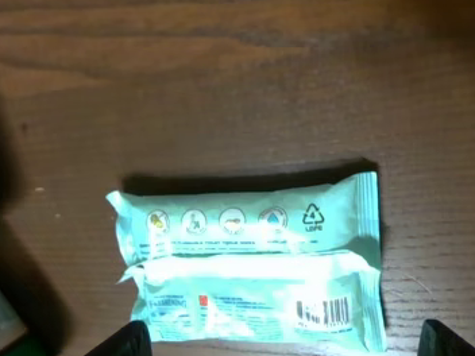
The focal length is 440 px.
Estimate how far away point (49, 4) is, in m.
0.22
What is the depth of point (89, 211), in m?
0.24
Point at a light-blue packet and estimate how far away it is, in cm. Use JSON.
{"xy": [251, 262], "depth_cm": 20.2}
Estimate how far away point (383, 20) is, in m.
0.18
